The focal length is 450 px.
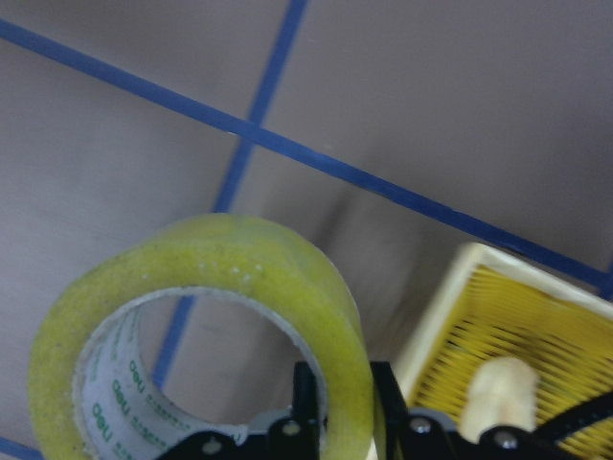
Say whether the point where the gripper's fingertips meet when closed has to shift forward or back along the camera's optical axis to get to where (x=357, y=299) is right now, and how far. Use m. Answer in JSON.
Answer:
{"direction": "forward", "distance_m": 0.110}

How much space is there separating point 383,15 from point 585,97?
0.13 meters

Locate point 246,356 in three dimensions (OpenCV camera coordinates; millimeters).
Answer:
(-38, 77, 274)

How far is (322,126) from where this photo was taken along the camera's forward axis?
258 millimetres

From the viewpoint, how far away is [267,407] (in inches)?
10.94

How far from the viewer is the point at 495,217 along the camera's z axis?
0.874ft

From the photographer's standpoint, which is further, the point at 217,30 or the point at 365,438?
the point at 217,30

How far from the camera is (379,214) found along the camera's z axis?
26.5 centimetres

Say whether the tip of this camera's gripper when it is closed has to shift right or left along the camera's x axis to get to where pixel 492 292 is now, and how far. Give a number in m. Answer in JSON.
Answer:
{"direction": "right", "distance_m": 0.085}

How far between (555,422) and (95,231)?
262 millimetres

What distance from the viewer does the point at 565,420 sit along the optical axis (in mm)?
196

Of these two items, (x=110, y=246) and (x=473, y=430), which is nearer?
(x=473, y=430)

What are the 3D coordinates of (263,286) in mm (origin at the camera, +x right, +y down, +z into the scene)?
(-13, 16, 127)

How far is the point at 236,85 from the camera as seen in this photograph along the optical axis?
25.4 cm

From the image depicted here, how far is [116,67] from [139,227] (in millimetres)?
92

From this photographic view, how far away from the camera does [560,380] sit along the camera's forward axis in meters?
0.27

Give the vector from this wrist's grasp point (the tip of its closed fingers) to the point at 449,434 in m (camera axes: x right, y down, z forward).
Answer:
(0.024, -0.006, -0.048)

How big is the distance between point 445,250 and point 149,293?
0.19m

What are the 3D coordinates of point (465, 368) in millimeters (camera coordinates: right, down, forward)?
(95, 82, 268)

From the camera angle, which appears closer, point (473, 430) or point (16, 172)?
point (473, 430)

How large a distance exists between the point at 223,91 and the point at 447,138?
0.13 m

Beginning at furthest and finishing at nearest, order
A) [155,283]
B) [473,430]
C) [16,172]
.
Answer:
[16,172]
[473,430]
[155,283]

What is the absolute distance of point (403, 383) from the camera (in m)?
0.21

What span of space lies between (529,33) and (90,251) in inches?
11.27

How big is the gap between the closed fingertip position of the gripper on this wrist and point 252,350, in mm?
123

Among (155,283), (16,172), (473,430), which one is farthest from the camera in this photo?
(16,172)

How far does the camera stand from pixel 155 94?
0.25 m
